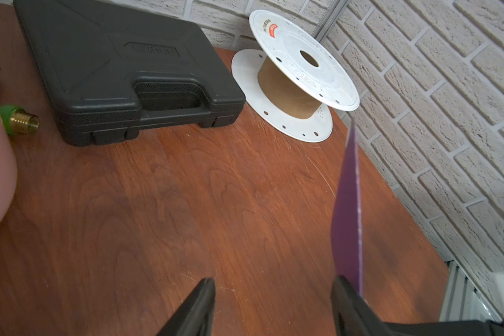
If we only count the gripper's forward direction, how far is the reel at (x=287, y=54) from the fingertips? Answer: About 401 mm.
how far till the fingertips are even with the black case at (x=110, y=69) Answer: About 195 mm.
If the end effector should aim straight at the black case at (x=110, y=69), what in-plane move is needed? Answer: Left by 186 mm / up by 71 mm.
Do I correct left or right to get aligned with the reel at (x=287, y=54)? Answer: Right.
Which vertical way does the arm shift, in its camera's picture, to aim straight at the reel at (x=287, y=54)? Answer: Up.
